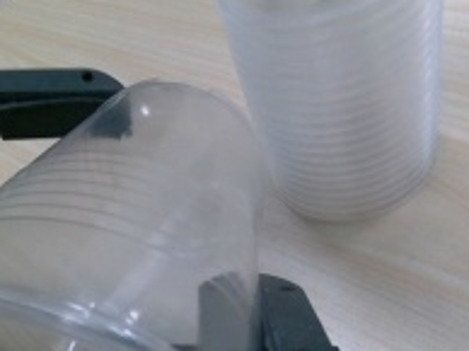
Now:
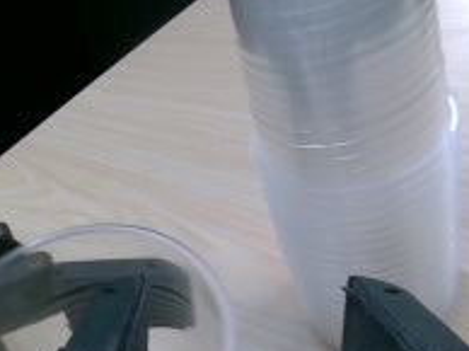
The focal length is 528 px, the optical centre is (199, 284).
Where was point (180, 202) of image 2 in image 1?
[152, 74]
